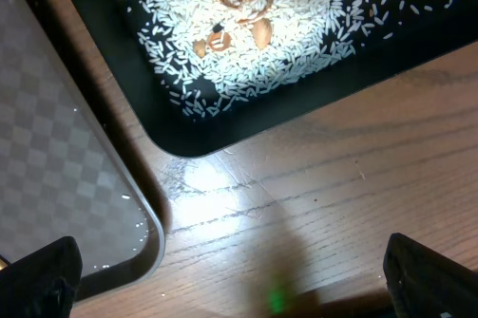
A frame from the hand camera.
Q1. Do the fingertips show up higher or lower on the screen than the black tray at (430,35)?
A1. lower

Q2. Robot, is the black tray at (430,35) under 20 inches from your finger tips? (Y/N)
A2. Y

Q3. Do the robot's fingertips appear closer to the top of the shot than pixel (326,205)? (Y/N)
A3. N

